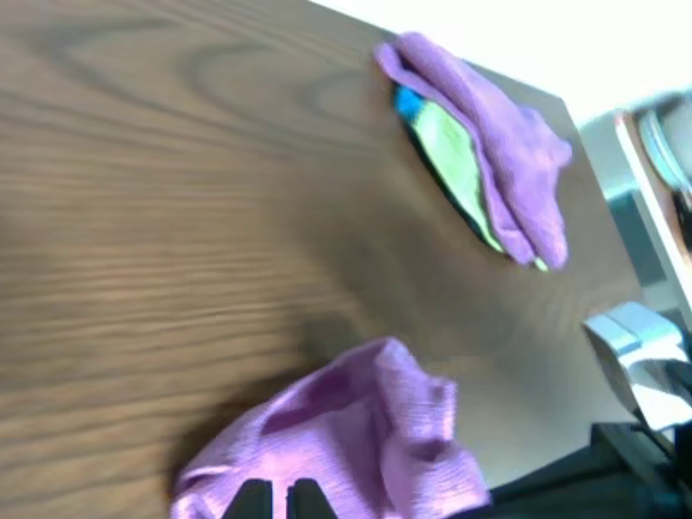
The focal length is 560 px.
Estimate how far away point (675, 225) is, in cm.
114.6
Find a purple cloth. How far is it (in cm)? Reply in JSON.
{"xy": [523, 155], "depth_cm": 48.8}
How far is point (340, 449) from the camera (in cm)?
31.1
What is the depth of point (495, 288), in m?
0.540
